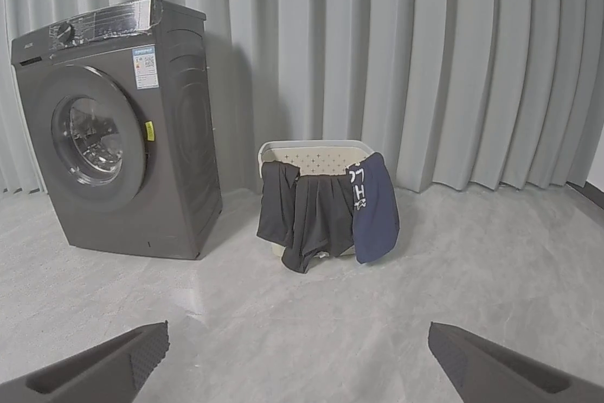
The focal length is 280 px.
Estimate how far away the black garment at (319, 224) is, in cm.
86.4
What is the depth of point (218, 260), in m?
0.97
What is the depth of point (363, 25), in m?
1.08
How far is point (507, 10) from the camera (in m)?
1.00
